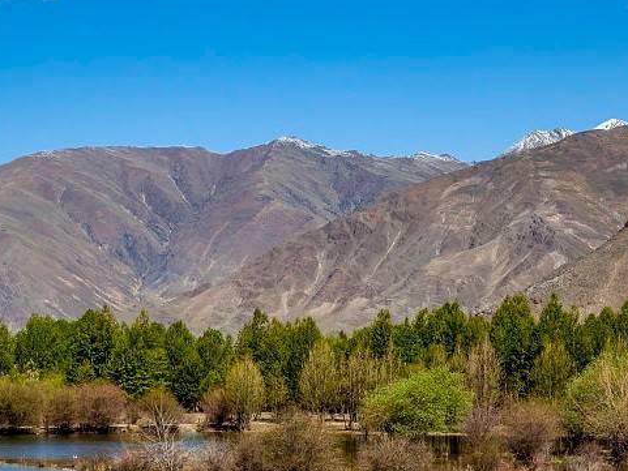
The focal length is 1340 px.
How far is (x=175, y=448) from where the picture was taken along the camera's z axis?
72046mm

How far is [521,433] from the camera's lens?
253ft

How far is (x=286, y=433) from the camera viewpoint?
6729 centimetres

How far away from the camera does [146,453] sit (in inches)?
2844

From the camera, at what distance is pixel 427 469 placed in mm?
67581

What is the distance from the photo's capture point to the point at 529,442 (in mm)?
76502

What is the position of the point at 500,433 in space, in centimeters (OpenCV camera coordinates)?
(1111, 1189, 8032)

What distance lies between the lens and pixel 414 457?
65.9 m

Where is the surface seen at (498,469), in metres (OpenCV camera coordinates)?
(9.34, 11.92, 68.36)

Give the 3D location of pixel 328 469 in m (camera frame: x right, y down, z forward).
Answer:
(0.72, 11.95, 68.02)

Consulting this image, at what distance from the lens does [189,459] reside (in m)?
71.3

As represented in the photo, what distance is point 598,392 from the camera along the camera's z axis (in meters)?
80.2
